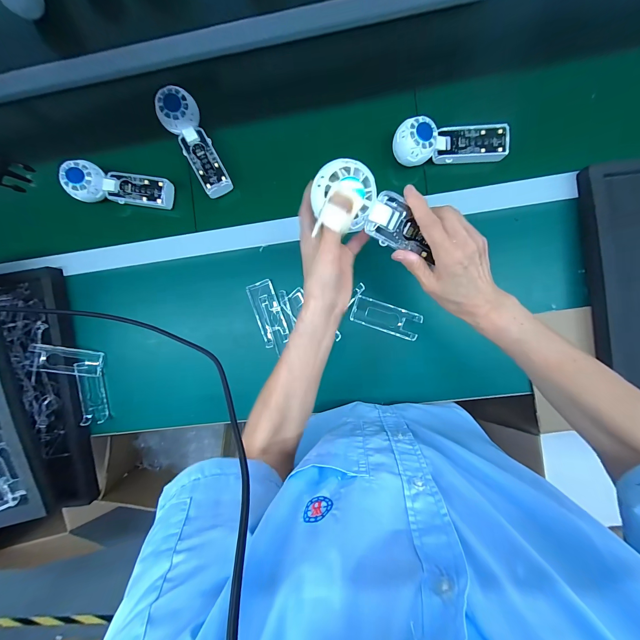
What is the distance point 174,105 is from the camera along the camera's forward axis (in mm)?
431

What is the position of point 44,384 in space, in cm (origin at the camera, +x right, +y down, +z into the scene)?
(-49.5, 11.7, 49.1)

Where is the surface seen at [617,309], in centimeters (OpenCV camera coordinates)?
(42.6, -1.5, 39.0)

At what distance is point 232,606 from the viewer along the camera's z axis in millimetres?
143

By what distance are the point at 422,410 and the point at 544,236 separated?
1.150ft

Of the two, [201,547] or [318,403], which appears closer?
[201,547]

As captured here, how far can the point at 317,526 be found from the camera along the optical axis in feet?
0.61

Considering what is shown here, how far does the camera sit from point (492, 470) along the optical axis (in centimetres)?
23.7

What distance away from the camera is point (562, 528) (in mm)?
175

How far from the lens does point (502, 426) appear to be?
1.602 feet

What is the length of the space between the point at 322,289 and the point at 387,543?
19.8cm

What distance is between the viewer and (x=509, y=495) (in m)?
0.21

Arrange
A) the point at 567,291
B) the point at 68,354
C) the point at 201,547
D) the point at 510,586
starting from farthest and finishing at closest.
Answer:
the point at 68,354 > the point at 567,291 > the point at 201,547 > the point at 510,586

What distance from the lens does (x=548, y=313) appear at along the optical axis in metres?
0.43

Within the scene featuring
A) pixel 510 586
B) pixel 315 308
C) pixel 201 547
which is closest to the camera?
pixel 510 586

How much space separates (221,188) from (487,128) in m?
0.43

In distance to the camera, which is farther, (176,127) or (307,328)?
(176,127)

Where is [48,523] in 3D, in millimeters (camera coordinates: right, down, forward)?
(-1187, 887, 1190)

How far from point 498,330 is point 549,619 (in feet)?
0.69

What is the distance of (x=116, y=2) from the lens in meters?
0.53

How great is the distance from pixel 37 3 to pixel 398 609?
943mm

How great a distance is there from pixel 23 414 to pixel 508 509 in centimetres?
66.0
